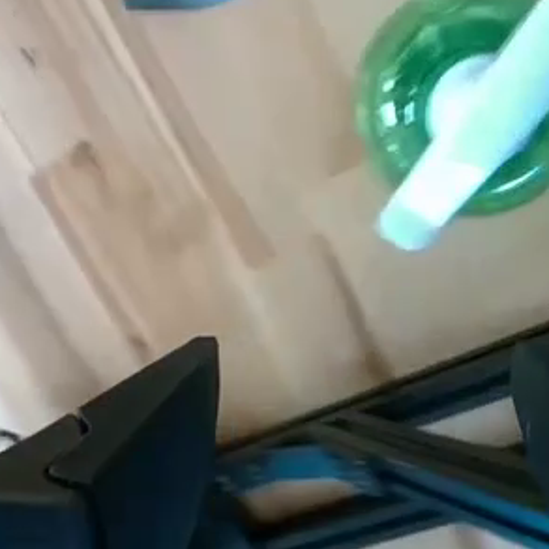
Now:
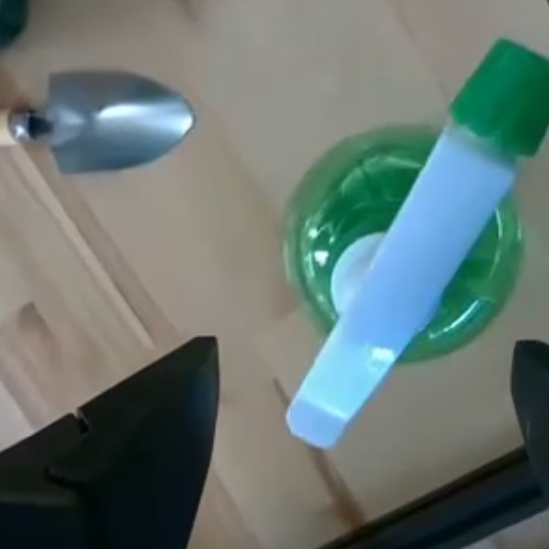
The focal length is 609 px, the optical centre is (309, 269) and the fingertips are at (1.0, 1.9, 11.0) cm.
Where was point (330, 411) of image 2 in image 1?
[423, 217]
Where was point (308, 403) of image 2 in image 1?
[402, 209]
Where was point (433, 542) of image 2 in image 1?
[457, 398]
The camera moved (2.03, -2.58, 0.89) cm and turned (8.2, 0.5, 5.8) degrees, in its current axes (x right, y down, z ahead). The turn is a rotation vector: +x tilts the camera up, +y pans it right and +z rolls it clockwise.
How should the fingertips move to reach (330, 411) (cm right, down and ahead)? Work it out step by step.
Same point in image 1: (423, 217)
Lens distortion: small
Without the rotation = (423, 217) rotated by (-8.2, -0.5, -5.8) degrees = (416, 293)
Disparity in y = 293 − 411 = -118 px
Pixels from centre = 293 − 269 = 24 px
Depth = (focal length × move down − pixels from centre × move ahead) ÷ disparity = (609 × (-2.58) − 24 × 0.89) ÷ (-118) = (-1571.22 − 21.36) ÷ (-118) = -1592.58 ÷ (-118) = 13.5 cm
Right of the camera = (x − centre x) × depth ÷ focal length = (330 − 309) × 13.5 ÷ 609 = 0.5 cm
Down from the camera = (y − centre y) × depth ÷ focal length = (411 − 269) × 13.5 ÷ 609 = 3.1 cm
From the fingertips = (right, down, depth) − fingertips = (0.5, 3.1, 13.5) − (1.0, 1.9, 11.0) = (-0.5, 1.2, 2.5) cm
Between the fingers? no
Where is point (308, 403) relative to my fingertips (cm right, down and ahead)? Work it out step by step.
Same point in image 1: (402, 209)
Lens distortion: small
Without the rotation = (402, 209) rotated by (-8.2, -0.5, -5.8) degrees = (394, 287)
Disparity in y = 287 − 403 = -116 px
Pixels from centre = 287 − 269 = 18 px
Depth = (focal length × move down − pixels from centre × move ahead) ÷ disparity = (609 × (-2.58) − 18 × 0.89) ÷ (-116) = (-1571.22 − 16.02) ÷ (-116) = -1587.24 ÷ (-116) = 13.7 cm
Right of the camera = (x − centre x) × depth ÷ focal length = (308 − 309) × 13.7 ÷ 609 = 0.0 cm
Down from the camera = (y − centre y) × depth ÷ focal length = (403 − 269) × 13.7 ÷ 609 = 3.0 cm
From the fingertips = (right, down, depth) − fingertips = (0.0, 3.0, 13.7) − (1.0, 1.9, 11.0) = (-1.0, 1.1, 2.7) cm
Between the fingers? no
